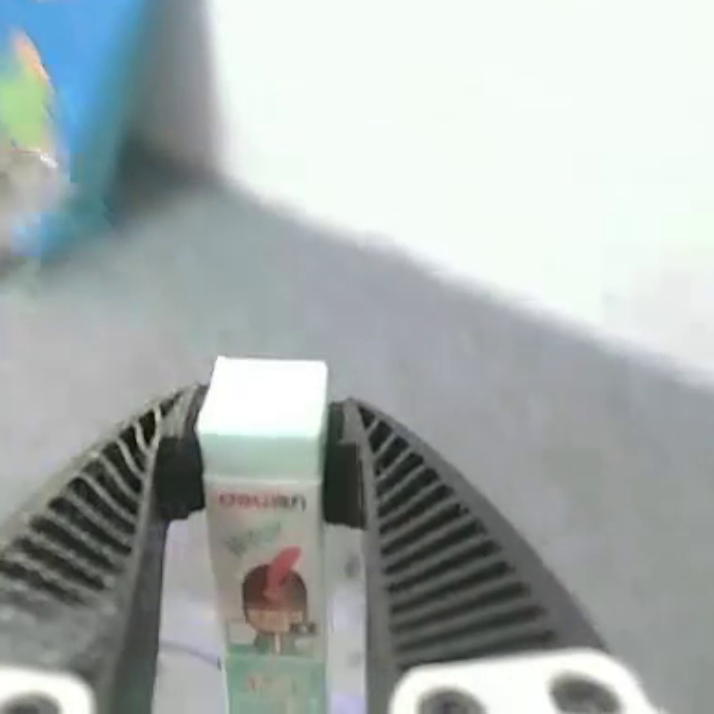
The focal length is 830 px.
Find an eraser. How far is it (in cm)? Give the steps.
Location: (262, 539)
Edges: (208, 535), (323, 536)
Span in the image = sqrt((323 - 208)**2 + (536 - 535)**2) = 115 px
Real span ~ 1.7 cm
Distance = focal length * real span / span in the image = 830 * 1.7 / 115 = 12.3 cm
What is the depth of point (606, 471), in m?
0.454
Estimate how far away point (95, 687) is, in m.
0.075
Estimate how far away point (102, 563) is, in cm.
9.2
